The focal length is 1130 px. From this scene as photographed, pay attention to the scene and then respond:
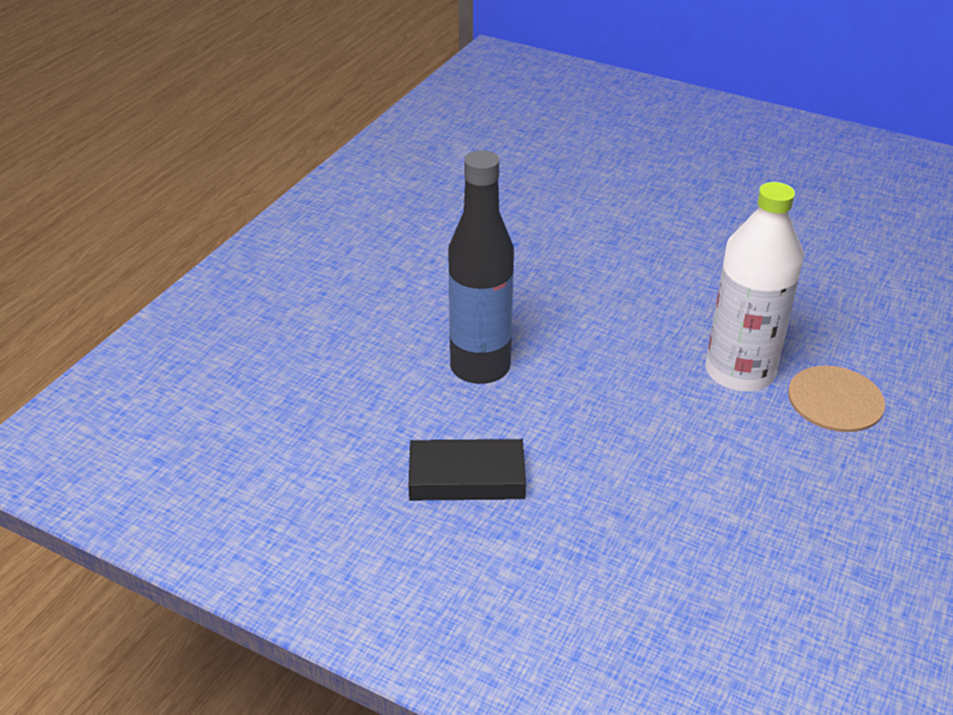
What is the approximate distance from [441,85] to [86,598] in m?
0.901

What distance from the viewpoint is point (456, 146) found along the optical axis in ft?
4.696

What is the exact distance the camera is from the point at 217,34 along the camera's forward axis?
308.4 cm

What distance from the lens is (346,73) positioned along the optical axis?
2.915 metres

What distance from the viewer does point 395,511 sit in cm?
96.7

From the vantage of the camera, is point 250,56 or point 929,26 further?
point 250,56

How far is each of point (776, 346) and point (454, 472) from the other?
12.99 inches

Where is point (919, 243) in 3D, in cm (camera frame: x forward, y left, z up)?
(127.3, -50.0, 12.9)

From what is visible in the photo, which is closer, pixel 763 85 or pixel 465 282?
pixel 465 282

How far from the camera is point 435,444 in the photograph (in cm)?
99.8

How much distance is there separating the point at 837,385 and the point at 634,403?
19.8 cm

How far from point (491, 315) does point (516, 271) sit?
0.664 ft

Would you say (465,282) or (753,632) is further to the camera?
(465,282)

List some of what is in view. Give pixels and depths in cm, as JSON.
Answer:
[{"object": "coaster", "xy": [836, 398], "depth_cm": 107.0}]

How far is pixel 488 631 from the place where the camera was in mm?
874

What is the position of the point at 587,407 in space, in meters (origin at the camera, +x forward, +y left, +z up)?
(1.066, -0.105, -0.047)

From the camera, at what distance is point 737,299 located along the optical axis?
1023 millimetres

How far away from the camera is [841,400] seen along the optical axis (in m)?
1.068
